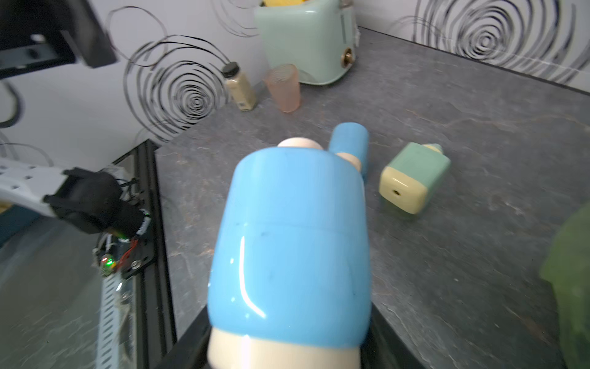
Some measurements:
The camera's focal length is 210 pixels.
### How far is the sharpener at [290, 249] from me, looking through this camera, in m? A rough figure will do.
0.06

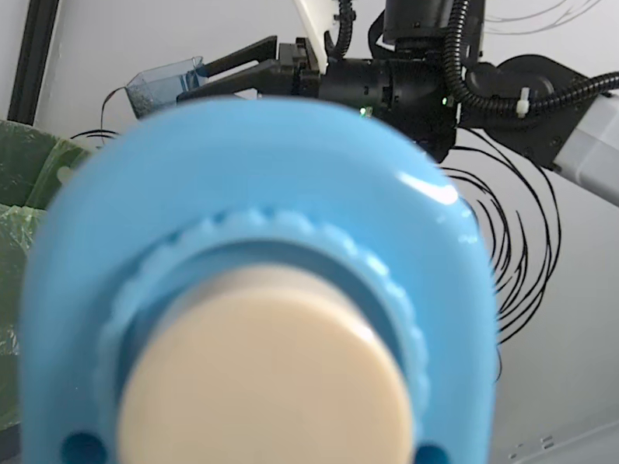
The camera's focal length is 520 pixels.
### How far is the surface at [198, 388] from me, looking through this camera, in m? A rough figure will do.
0.05

